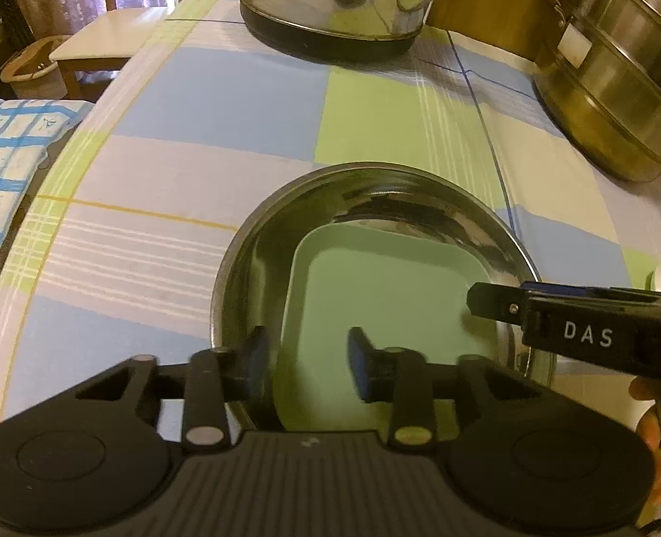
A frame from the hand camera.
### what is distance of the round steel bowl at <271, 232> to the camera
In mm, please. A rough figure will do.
200

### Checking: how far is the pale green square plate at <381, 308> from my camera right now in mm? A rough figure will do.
215

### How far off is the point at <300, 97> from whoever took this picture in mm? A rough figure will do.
300

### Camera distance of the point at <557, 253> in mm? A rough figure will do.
274

